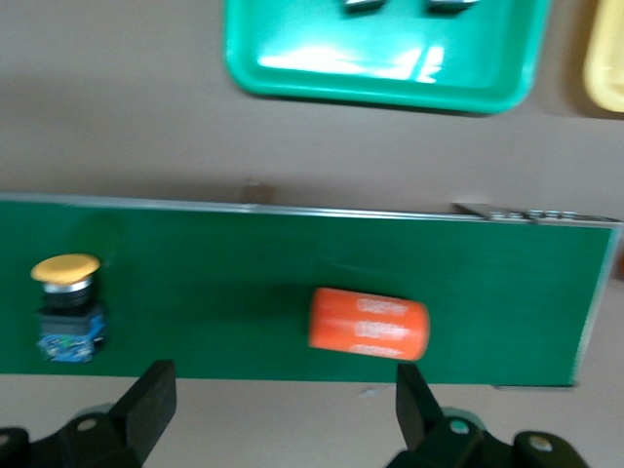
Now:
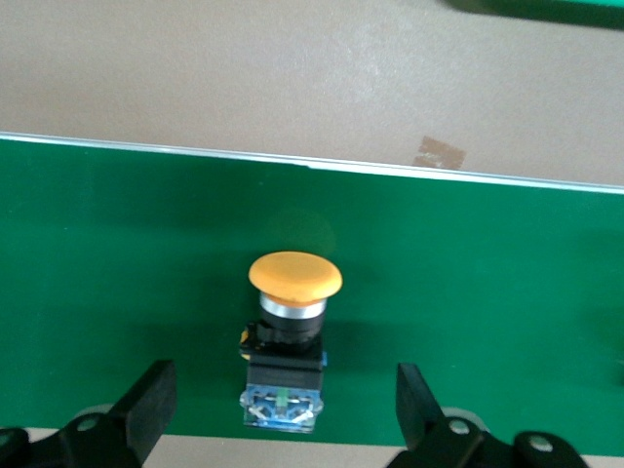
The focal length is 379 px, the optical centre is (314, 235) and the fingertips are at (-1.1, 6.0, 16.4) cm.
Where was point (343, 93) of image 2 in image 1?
[177, 147]
